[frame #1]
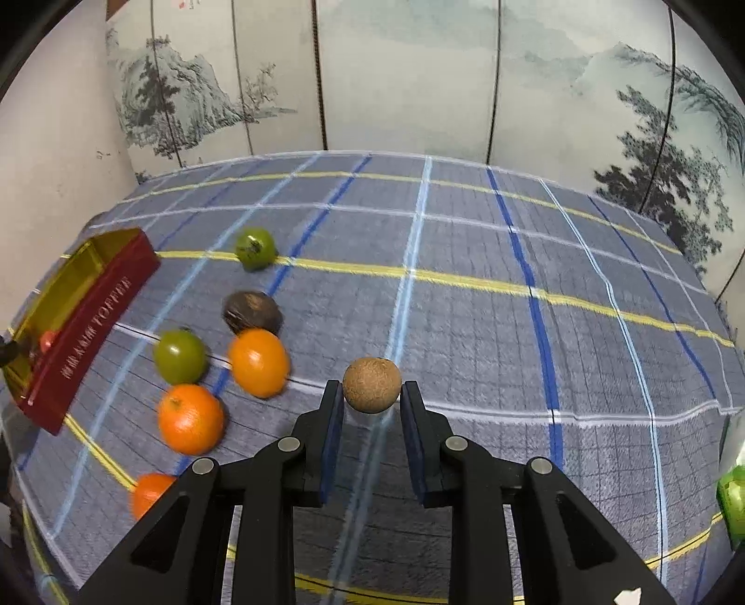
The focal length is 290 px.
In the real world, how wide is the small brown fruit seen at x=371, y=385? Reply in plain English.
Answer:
I'd say 24 mm.
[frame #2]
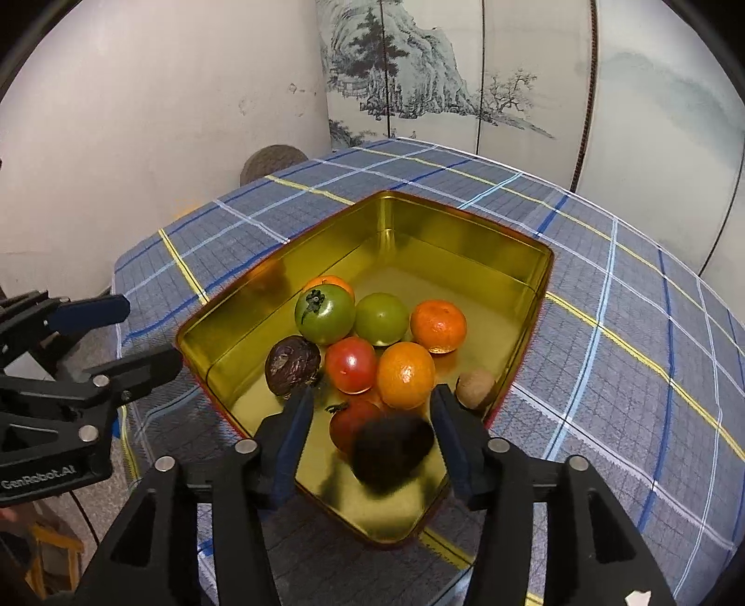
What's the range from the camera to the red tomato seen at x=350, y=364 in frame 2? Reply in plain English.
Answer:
Maybe 162 mm.
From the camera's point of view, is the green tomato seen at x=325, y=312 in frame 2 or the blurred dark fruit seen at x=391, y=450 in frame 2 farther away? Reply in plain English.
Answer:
The green tomato is deeper.
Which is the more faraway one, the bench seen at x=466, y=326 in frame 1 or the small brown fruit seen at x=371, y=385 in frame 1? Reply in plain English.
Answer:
The bench is farther.
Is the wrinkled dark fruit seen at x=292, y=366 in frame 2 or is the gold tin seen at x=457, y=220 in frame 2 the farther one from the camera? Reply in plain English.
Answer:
My answer is the gold tin.
